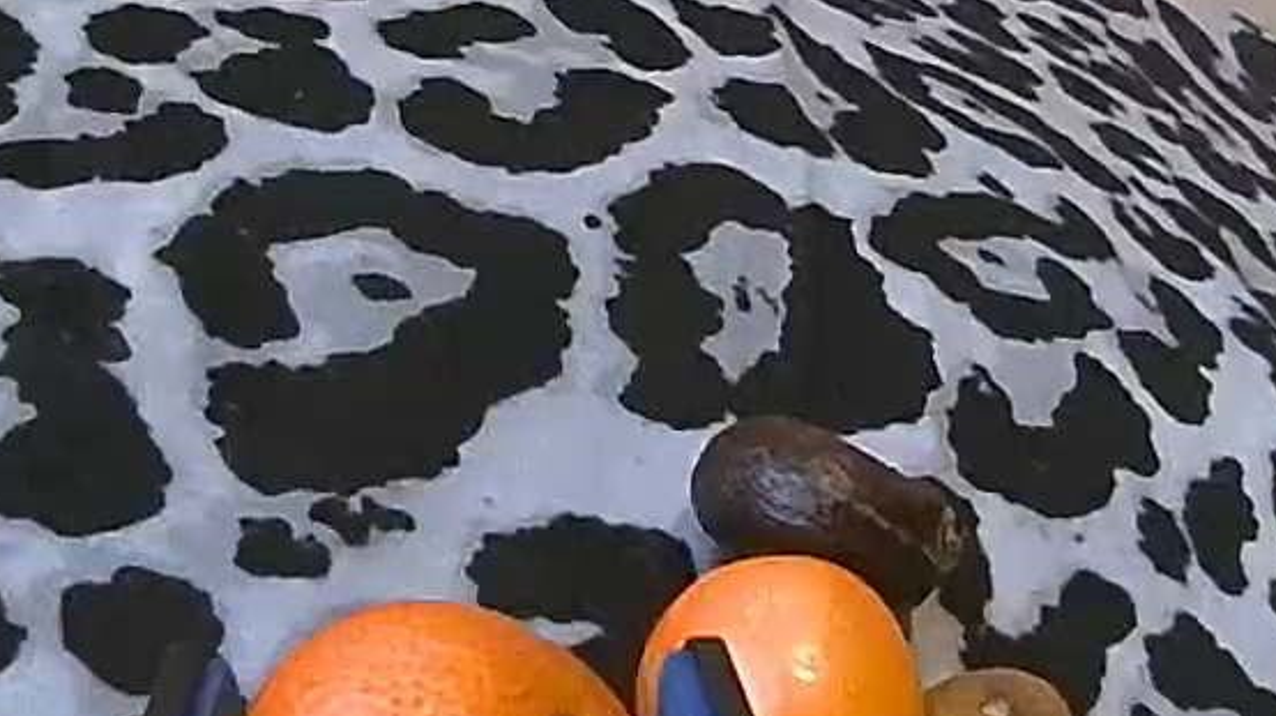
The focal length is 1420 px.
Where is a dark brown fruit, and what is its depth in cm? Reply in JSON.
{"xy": [775, 486], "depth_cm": 19.5}
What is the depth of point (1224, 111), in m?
0.426
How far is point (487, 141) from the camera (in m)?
0.281
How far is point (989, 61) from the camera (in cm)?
39.6
